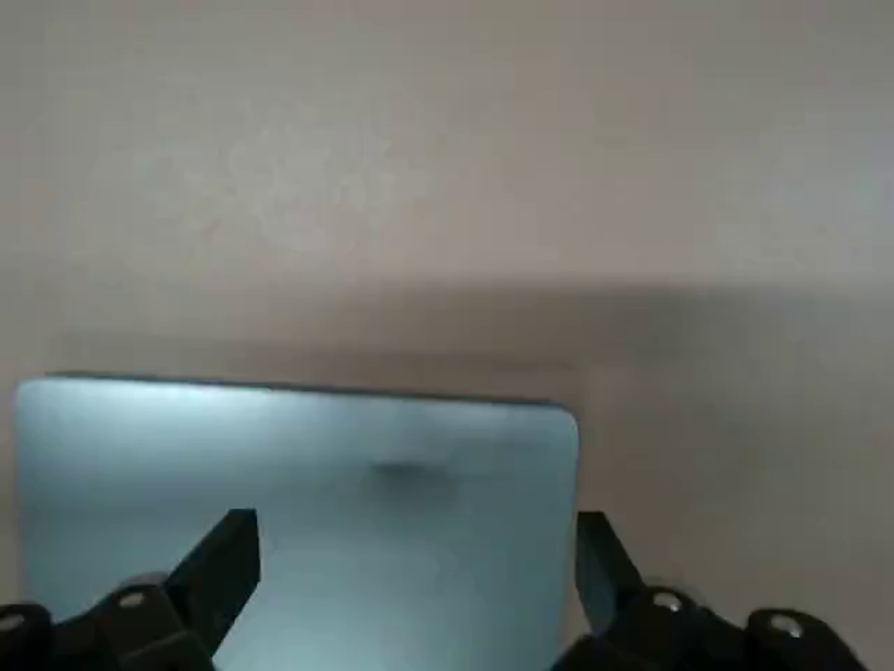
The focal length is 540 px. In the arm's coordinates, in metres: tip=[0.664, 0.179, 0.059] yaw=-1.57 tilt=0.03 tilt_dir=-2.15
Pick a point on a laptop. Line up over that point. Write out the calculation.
Laptop: pixel (414, 516)
Going straight down, the gripper lands at: (426, 455)
Error right in the image ~ -0.005 m
Error up in the image ~ -0.025 m
Image right, in the arm's axes = (cos(yaw), sin(yaw)) = (cos(-1.57), sin(-1.57)) = (0.001, -1.000)
Image up, in the arm's axes = (-sin(yaw), cos(yaw)) = (1.000, 0.001)
Move = error right * image right + error up * image up = -0.005 * (0.001, -1.000) + (-0.025) * (1.000, 0.001) = (-0.025, 0.005) m
New position = tip + move = (0.664, 0.179) + (-0.025, 0.005) = (0.639, 0.184) m
Distance to move = sqrt((-0.025)**2 + 0.005**2) = 0.025 m
Lined up before the move (within 0.02 m)? 0.025 >= 0.02, so no
